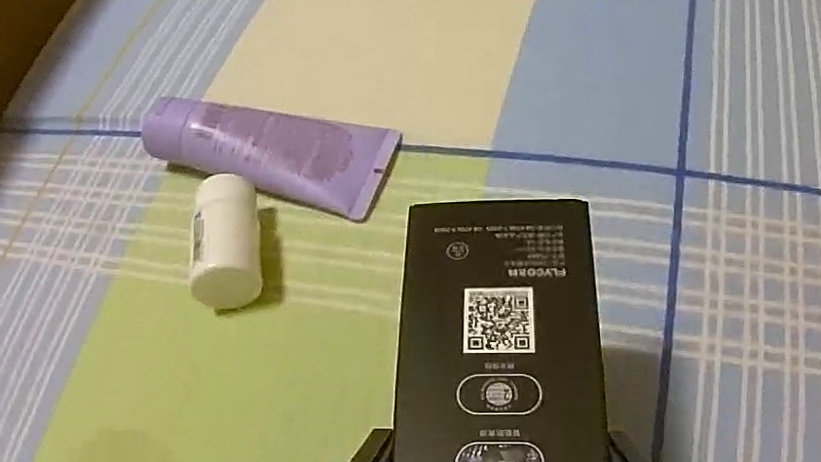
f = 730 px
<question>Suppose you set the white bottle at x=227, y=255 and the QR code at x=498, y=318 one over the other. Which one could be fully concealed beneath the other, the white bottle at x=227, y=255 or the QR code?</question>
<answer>the QR code</answer>
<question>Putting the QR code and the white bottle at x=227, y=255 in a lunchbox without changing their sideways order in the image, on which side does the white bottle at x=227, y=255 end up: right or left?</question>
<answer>left</answer>
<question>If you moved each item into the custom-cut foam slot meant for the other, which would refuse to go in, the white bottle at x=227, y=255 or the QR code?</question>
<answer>the white bottle</answer>
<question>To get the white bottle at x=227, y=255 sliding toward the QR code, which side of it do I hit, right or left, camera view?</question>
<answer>left</answer>
